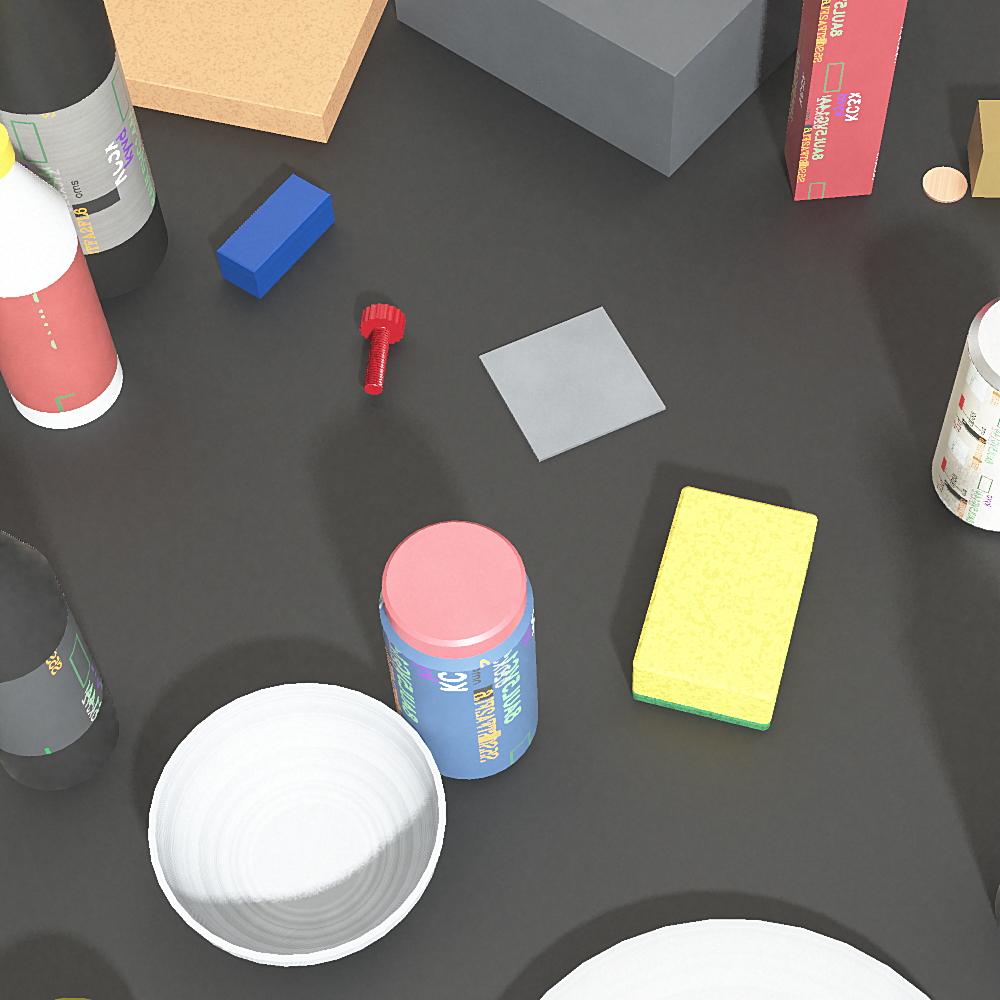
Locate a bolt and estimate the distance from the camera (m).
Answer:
[380, 335], 1.075 m

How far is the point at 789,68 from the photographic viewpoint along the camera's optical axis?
118.8 centimetres

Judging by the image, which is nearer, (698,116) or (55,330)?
(55,330)

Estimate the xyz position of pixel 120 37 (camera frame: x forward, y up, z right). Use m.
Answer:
(1.187, 0.274, -0.225)

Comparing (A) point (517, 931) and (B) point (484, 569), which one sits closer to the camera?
(B) point (484, 569)

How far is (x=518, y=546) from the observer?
1.02 metres

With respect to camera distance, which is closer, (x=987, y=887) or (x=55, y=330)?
(x=987, y=887)

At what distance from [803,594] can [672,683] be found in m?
0.10

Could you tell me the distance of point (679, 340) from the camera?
1.09m

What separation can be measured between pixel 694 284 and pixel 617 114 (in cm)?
11.2

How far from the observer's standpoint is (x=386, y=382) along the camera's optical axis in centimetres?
107.9

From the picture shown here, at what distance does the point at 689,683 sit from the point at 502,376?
8.69 inches

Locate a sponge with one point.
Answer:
[723, 608]

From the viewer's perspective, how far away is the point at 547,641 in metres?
0.99

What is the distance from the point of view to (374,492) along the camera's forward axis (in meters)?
1.04

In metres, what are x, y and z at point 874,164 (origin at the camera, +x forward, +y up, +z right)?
(1.113, 0.187, 0.208)

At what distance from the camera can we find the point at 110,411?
107.5 cm

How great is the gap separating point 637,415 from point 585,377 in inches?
1.45

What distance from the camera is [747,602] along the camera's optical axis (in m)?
0.96
